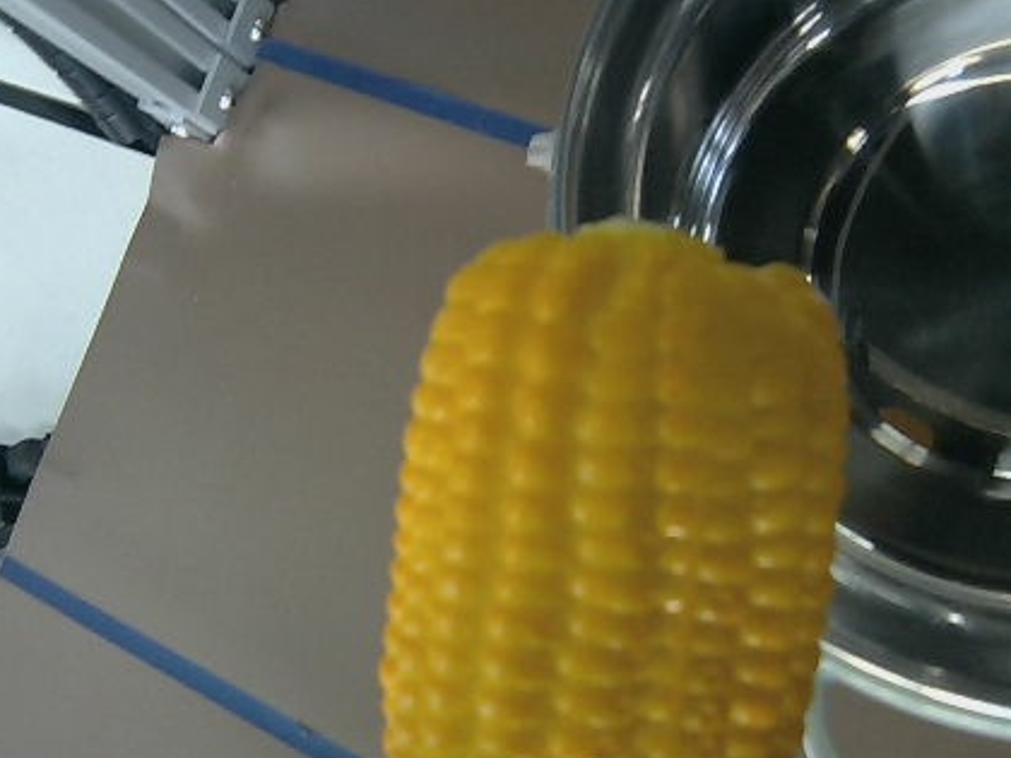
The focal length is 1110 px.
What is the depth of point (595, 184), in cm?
28.2
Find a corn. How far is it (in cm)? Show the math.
Position in the image: (619, 501)
Edge pixels: (391, 605), (817, 646)
Size in the image = sqrt((817 - 391)^2 + (646 - 605)^2) = 428 px
Real size ≈ 4.6 cm
Distance from the camera = focal length * real size / size in the image = 1110 * 4.6 / 428 = 11.9 cm
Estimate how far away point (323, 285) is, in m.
0.447
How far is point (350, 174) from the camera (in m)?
0.449
